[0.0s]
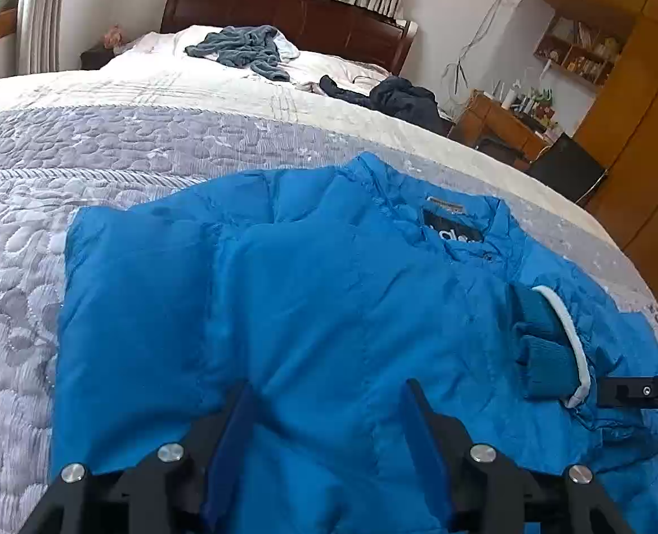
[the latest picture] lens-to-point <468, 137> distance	9 feet.
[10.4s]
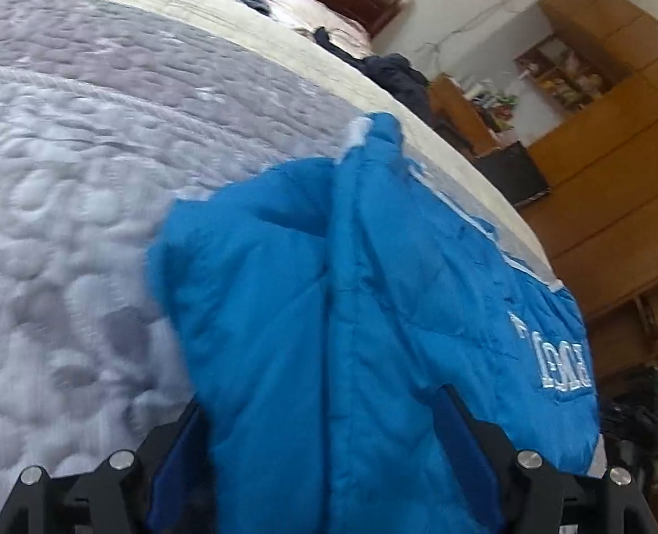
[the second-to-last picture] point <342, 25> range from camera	7 feet.
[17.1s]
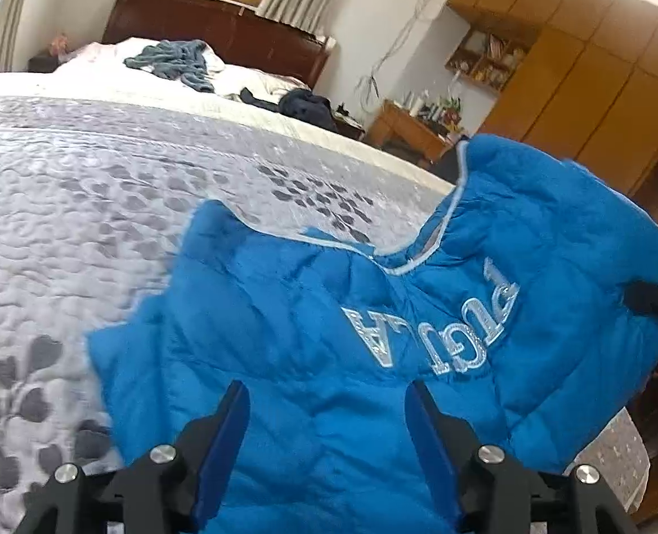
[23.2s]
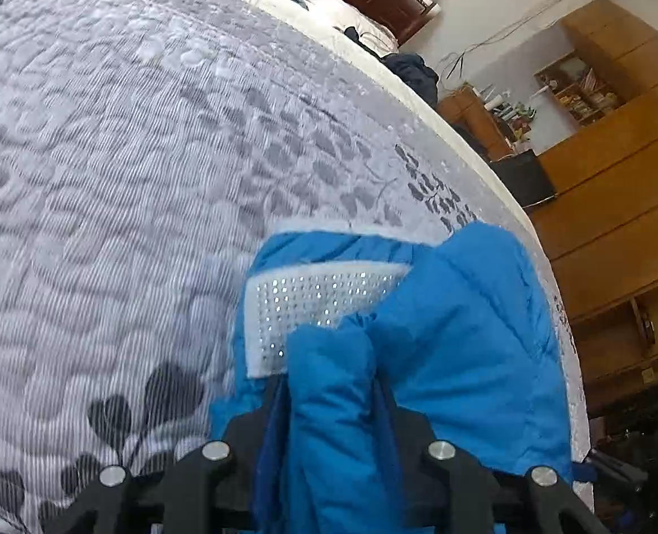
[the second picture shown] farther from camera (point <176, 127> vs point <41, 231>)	Point <176, 127>.
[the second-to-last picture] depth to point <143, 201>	1 foot.
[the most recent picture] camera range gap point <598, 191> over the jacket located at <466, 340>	5 feet.
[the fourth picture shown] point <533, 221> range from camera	6 feet.
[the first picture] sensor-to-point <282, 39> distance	6 feet.
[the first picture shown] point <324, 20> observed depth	7 feet.
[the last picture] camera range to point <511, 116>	9 feet.
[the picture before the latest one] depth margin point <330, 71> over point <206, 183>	8 feet.
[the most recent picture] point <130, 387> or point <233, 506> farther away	Point <130, 387>.
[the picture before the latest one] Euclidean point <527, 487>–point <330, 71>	11 feet.
